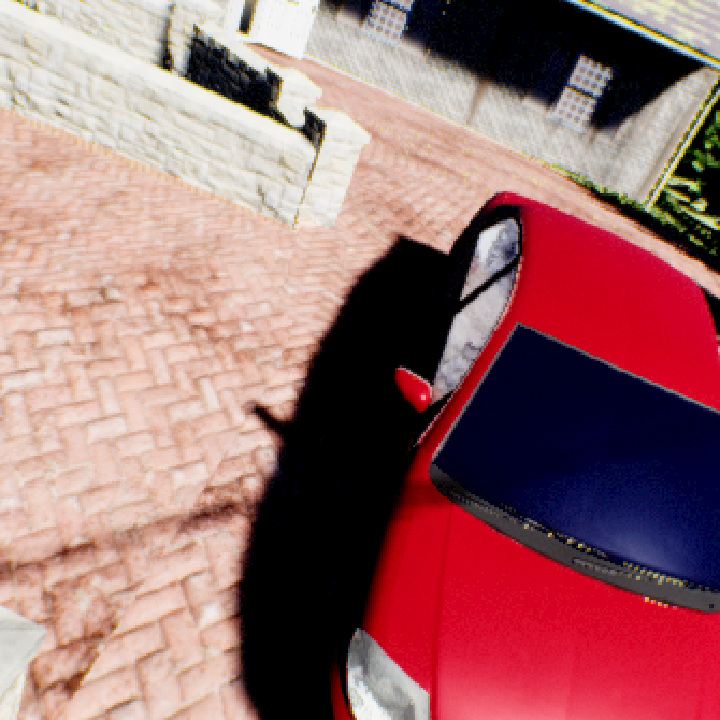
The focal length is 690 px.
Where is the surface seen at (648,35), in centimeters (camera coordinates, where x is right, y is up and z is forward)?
(608, 681, 1453)

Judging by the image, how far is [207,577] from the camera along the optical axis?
3.65 m

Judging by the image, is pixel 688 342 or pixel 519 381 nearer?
pixel 519 381

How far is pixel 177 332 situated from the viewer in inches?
190

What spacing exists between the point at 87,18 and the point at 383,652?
874cm

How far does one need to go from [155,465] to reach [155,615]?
2.99 feet

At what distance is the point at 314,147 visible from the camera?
6.04 m

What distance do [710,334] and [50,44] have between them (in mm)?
5879

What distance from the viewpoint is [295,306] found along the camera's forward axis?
554cm

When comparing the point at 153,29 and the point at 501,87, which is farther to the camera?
the point at 501,87

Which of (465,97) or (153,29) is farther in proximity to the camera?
(465,97)

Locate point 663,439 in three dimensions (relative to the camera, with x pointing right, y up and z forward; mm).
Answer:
(1567, -415, 3495)

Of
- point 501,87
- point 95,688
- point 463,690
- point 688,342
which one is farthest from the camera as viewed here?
point 501,87

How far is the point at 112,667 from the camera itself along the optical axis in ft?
10.4

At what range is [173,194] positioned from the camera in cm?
627

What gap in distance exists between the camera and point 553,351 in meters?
3.62

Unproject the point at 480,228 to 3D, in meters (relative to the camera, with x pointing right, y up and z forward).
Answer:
(0.94, 1.01, 5.33)

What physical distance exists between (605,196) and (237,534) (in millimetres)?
13586

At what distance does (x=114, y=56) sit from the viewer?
20.2 ft

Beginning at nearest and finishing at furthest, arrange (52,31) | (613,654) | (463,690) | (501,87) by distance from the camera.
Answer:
(463,690)
(613,654)
(52,31)
(501,87)

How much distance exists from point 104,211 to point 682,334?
14.5ft

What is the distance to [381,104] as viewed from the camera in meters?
15.6

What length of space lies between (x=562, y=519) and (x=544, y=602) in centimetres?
45
